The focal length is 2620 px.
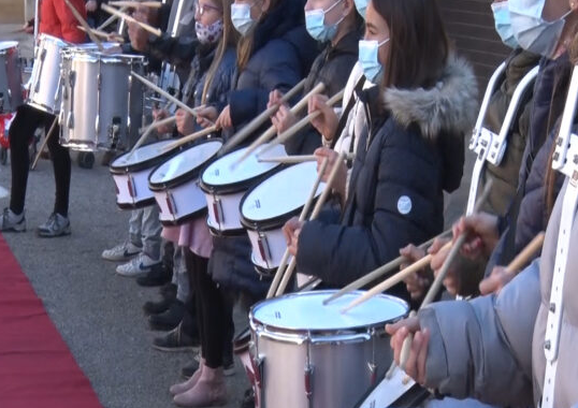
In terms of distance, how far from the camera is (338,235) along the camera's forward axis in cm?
741

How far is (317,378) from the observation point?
6.72 metres

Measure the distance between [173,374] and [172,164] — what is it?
129cm

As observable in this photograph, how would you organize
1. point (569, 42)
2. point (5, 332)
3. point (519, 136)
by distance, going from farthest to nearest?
1. point (5, 332)
2. point (519, 136)
3. point (569, 42)

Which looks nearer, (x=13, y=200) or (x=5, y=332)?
(x=5, y=332)

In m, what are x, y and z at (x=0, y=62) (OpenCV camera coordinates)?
(-1.81, -0.88, 16.35)

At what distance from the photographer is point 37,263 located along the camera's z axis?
1548 cm

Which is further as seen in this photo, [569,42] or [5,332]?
[5,332]

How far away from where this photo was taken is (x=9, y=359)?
11.9 meters

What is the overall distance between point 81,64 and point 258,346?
7.39m

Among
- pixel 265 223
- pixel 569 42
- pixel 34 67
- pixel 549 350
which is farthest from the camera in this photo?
pixel 34 67

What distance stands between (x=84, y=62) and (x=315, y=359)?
7.70m

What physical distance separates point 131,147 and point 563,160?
31.7 ft

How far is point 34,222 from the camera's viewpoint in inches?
685

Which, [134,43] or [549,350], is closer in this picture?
[549,350]

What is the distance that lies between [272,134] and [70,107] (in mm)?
4495

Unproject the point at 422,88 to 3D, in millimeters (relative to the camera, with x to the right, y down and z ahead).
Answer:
(390, -337, 7633)

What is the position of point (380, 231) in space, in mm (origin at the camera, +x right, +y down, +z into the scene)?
(258, 77, 7355)

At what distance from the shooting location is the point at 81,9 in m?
16.5

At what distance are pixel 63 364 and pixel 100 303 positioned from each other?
219 cm

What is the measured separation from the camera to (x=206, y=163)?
10700mm

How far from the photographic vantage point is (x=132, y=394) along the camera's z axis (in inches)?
442

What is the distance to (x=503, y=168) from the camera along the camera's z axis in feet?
23.5
